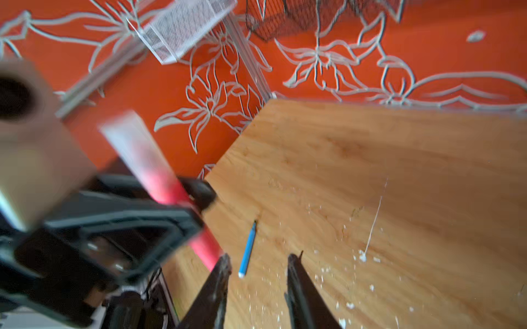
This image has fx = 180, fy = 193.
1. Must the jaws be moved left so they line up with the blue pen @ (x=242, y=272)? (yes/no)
yes
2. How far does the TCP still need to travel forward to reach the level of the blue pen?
202 millimetres
